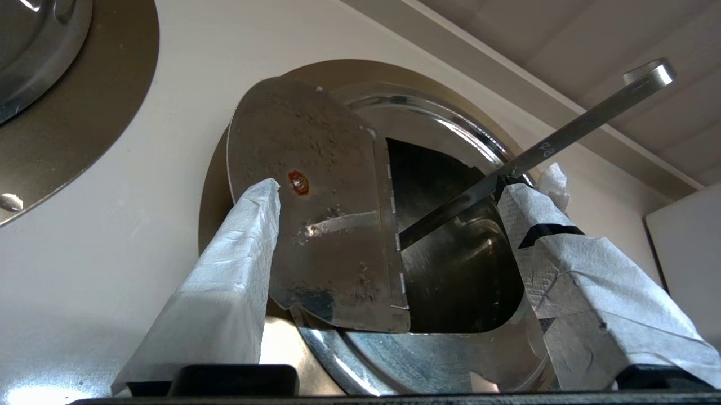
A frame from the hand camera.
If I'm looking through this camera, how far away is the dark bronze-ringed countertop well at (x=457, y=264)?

25.6 centimetres

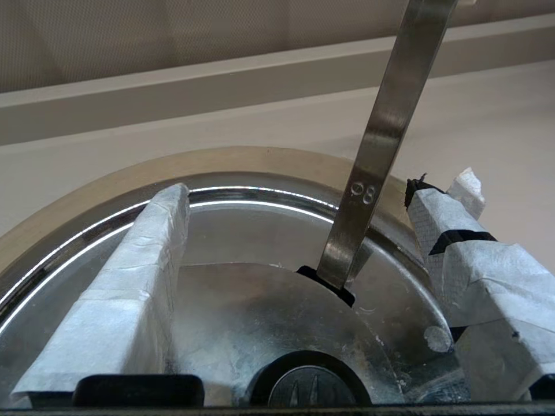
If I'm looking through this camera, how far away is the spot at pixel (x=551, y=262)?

20.0 centimetres

